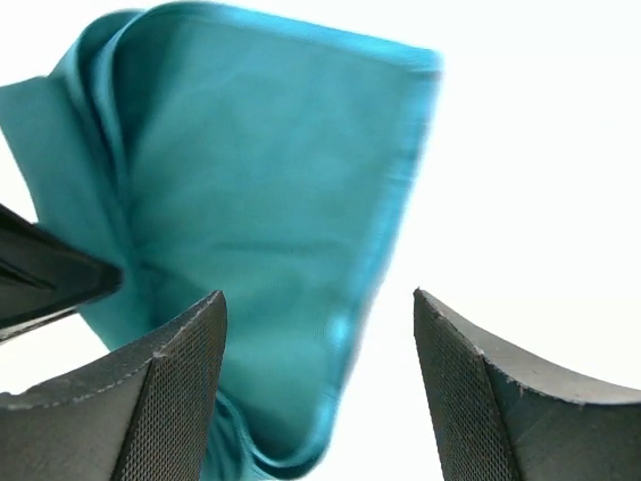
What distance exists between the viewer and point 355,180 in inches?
7.65

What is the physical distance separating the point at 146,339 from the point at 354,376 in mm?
137

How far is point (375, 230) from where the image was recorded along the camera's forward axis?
19.7 cm

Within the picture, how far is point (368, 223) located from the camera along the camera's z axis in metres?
0.197

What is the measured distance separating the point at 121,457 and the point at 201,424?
47mm

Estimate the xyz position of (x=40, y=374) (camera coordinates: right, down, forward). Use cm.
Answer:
(-19.3, 9.3, 30.6)

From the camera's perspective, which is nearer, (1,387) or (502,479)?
(502,479)

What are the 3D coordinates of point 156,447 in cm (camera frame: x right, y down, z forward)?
(-3.2, 4.1, 8.7)

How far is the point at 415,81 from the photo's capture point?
0.575 feet

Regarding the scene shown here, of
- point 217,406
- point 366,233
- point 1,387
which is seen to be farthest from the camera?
point 1,387

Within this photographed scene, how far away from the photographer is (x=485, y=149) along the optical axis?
0.566 feet

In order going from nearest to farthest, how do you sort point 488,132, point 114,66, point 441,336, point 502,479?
point 502,479
point 441,336
point 488,132
point 114,66

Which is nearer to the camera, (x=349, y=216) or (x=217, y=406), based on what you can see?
(x=349, y=216)

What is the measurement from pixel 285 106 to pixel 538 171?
10.8 centimetres

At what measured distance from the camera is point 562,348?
0.595 ft

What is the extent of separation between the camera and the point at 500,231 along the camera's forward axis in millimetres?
178

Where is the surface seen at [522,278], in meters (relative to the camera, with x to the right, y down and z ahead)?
(0.082, 0.015, 0.180)

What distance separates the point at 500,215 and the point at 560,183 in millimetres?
25

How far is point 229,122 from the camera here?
208 millimetres

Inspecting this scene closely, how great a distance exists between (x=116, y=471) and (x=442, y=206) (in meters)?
0.150

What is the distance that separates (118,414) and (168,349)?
25 millimetres

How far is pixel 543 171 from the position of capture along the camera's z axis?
0.549 ft

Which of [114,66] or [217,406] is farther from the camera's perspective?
[217,406]
